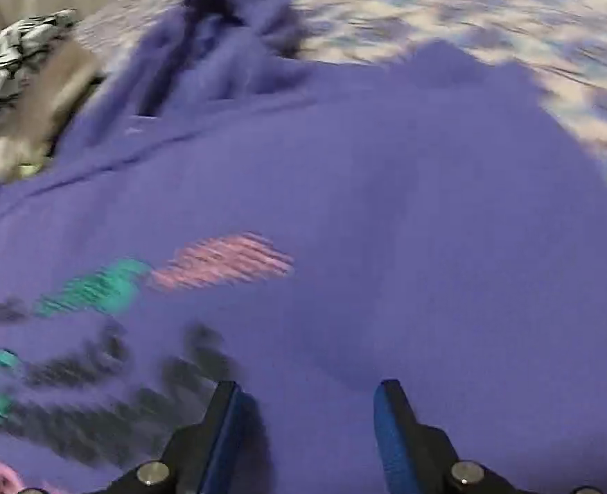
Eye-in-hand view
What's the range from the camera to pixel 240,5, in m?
approximately 0.424 m
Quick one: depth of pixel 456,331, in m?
approximately 0.113 m
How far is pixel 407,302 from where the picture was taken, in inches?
approximately 4.9 in
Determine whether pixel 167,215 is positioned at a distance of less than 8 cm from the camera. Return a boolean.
false
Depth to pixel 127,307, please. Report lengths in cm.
approximately 15.0 cm
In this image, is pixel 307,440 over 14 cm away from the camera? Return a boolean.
false
